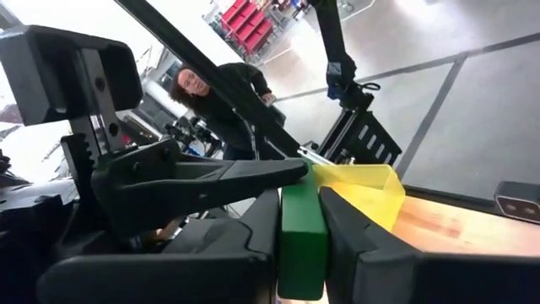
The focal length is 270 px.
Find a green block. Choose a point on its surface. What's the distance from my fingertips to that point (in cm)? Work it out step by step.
Where the fingertips would meet: pixel (297, 202), depth: about 11.0 cm
Green block: pixel (305, 231), depth: about 7.6 cm
Ahead = object depth - fingertip depth = 7.6 - 11.0 = -3.4 cm
Right of the fingertips: about -0.1 cm
Down from the fingertips: about 0.2 cm
Total distance = sqrt(ahead^2 + right^2 + down^2) = sqrt((-3.4)^2 + (-0.1)^2 + 0.2^2) = 3.4 cm
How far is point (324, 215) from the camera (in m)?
0.085
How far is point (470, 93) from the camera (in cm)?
169.1
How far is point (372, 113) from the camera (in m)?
0.772
